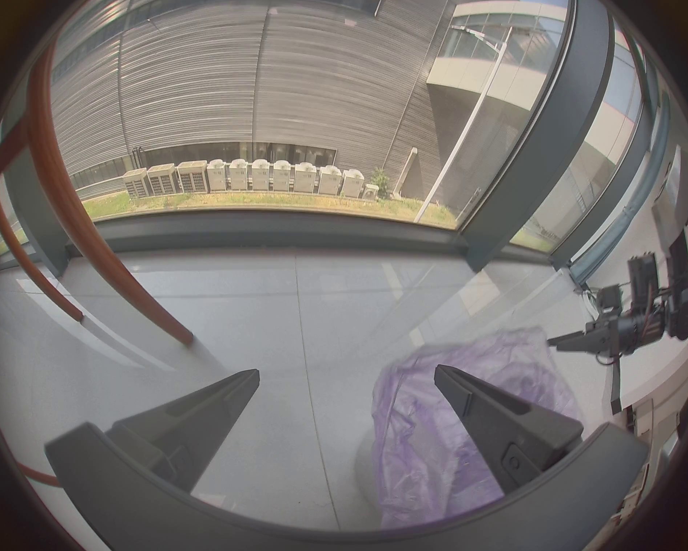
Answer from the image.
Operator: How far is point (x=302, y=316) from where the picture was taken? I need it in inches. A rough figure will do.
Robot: 15 in
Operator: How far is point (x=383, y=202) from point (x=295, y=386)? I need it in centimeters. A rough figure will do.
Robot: 60 cm
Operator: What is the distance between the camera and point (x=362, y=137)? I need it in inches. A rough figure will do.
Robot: 21 in
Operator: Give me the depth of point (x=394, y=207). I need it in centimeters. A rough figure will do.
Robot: 64 cm
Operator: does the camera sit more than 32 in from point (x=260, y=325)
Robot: no
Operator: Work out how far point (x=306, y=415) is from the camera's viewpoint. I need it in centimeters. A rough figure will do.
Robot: 26 cm
